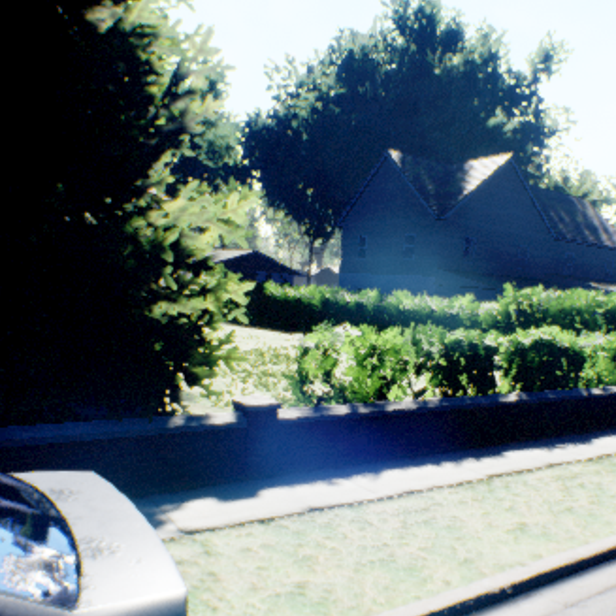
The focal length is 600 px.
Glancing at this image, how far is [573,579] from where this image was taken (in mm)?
4909

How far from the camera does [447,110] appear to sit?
55.7 metres

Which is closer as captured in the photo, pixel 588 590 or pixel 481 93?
pixel 588 590

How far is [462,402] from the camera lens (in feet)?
29.5

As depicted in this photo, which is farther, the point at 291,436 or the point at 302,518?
the point at 291,436

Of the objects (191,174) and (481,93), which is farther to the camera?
(191,174)

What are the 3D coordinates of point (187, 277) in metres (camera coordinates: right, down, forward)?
(-1.52, -0.36, 8.15)

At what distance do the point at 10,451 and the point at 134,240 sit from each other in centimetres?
275

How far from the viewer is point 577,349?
11.3 meters

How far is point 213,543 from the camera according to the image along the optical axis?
5243 mm

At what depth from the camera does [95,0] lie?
7379 millimetres

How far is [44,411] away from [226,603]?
3542 mm

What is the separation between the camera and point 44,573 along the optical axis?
233 cm

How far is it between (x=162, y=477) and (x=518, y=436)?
236 inches

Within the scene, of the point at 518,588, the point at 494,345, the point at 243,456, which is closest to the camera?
the point at 518,588

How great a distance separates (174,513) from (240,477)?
1.26 meters

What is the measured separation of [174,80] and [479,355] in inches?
251

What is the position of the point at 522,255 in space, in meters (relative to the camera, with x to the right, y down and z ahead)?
(14.33, -3.47, 39.14)

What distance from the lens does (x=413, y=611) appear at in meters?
4.14

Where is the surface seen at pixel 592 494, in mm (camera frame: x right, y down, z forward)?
(3504, 2292, 6886)

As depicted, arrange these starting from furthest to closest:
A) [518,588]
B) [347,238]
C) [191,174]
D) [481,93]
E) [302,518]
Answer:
[191,174], [481,93], [347,238], [302,518], [518,588]

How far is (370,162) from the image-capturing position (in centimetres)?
5046

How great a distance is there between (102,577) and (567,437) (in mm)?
9264
